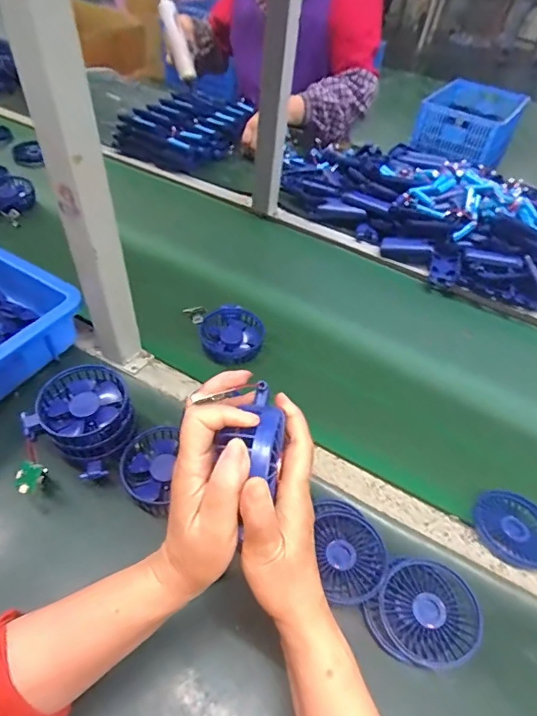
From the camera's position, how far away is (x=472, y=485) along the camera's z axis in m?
0.601

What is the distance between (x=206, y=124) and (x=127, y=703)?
1074mm

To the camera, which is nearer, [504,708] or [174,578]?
[174,578]

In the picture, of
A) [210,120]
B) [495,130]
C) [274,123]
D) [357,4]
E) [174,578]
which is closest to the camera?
[174,578]

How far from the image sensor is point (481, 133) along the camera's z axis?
2295mm

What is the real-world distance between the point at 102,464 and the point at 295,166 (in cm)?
77.9

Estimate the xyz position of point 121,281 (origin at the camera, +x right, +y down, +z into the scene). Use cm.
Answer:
(-17.8, -9.3, 55.4)

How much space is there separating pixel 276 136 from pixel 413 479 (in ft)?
1.964

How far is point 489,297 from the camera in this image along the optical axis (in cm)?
73.7

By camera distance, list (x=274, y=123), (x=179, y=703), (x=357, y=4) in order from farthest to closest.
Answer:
(x=357, y=4)
(x=274, y=123)
(x=179, y=703)

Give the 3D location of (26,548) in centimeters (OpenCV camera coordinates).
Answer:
(-26.5, 20.9, 50.2)

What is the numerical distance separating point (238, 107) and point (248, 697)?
3.745 ft

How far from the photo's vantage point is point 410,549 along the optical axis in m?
0.455

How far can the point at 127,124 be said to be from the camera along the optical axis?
0.986 meters

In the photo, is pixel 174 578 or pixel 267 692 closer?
pixel 174 578

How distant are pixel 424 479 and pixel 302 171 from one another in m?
0.676

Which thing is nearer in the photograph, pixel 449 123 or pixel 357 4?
pixel 357 4

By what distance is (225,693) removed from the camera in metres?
0.391

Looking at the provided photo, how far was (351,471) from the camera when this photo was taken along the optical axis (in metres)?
0.530

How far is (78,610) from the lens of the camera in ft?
1.078

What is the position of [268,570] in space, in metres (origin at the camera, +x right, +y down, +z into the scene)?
(0.000, 0.141, 0.305)

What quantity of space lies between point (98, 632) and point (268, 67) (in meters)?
0.769

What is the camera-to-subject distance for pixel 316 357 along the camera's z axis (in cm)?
66.0
